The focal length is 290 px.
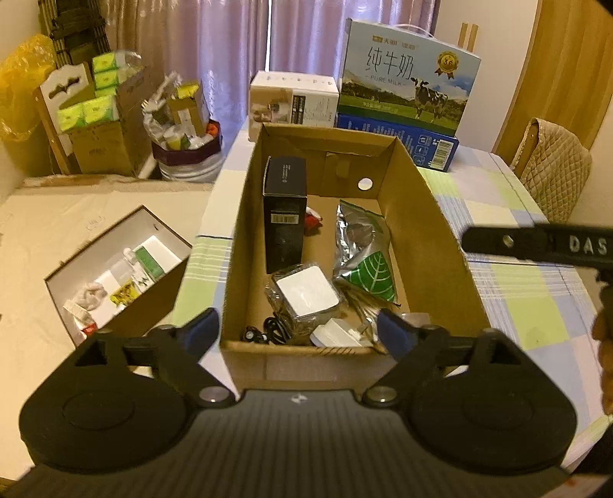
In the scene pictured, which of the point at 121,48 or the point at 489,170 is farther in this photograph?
the point at 121,48

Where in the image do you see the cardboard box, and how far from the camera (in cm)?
[420, 230], 33.2 cm

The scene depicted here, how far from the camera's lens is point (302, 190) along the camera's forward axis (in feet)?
0.94

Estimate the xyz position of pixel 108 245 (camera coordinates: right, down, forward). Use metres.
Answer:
(-0.494, 0.009, 0.623)

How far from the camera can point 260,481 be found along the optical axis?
36 mm

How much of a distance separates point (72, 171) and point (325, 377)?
4.305ft

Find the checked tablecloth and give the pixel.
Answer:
(517, 299)

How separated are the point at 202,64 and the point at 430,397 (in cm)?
173.1

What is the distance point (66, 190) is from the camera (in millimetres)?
871

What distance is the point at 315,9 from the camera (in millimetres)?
1084

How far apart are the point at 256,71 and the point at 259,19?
0.31m

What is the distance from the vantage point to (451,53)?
15.95 inches

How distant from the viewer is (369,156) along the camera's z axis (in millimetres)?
426

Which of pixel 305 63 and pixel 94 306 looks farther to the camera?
pixel 305 63

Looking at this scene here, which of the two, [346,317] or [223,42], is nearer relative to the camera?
[346,317]

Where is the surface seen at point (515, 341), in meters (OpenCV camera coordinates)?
(0.323, 0.147, 0.316)

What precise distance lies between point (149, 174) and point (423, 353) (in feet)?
4.00

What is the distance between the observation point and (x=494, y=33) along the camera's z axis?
0.61m

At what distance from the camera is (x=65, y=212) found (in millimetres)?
789
